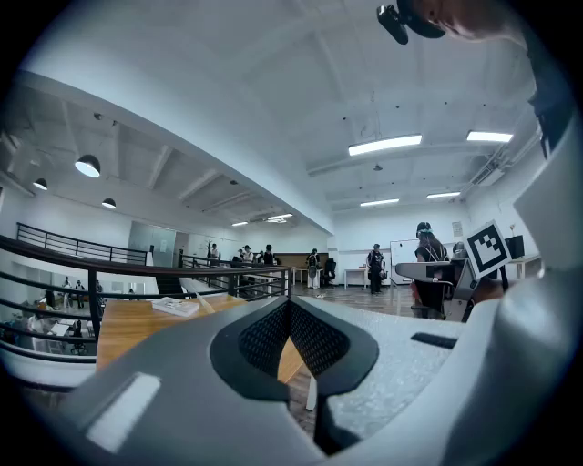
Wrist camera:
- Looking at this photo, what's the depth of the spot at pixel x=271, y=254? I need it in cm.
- The camera is 406.3 cm from the spot at pixel x=271, y=254.
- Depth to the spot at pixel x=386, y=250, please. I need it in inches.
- Close to 175.6 in.
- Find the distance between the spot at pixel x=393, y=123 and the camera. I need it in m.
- Somewhere near 1.837 m.
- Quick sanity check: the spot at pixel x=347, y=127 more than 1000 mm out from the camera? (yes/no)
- yes
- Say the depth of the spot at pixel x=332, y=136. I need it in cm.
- Close to 247.1 cm.
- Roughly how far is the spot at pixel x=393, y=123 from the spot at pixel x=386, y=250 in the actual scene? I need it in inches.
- About 165.2 in, straight-line.
